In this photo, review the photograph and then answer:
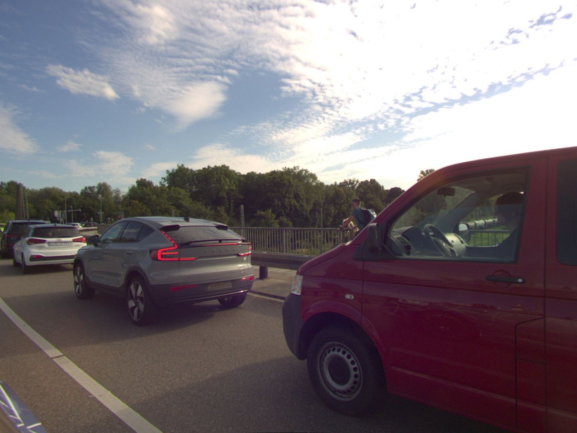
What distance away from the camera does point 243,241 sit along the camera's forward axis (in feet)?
18.6

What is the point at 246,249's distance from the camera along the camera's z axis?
572 centimetres

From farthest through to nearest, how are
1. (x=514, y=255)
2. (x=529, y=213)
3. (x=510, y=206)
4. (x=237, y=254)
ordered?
1. (x=237, y=254)
2. (x=510, y=206)
3. (x=514, y=255)
4. (x=529, y=213)

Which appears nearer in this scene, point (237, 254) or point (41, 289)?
point (237, 254)

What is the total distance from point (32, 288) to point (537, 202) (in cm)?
1001

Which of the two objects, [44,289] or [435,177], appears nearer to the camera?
[435,177]

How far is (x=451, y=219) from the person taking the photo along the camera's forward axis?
12.3 ft

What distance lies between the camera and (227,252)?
541cm

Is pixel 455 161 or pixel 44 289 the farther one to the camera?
pixel 44 289

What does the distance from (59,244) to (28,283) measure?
2.02 metres

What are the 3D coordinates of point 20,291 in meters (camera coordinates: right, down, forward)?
(-5.98, 1.63, 8.06)

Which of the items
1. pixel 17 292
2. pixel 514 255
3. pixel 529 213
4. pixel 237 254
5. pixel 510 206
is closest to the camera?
pixel 529 213

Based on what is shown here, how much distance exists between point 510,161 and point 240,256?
4221 millimetres

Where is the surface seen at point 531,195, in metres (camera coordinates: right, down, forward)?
(1.61, -0.13, 2.38)

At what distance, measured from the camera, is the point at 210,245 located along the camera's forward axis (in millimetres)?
5136

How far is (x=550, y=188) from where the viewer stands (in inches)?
80.0

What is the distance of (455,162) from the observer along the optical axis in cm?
243

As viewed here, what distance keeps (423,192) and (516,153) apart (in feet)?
1.91

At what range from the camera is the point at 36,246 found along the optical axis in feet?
35.1

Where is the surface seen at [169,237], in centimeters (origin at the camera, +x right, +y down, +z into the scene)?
(-166, 29, 503)

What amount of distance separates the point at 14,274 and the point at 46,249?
131 centimetres

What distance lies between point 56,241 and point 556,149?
12463 millimetres

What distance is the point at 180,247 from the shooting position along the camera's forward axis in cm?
501
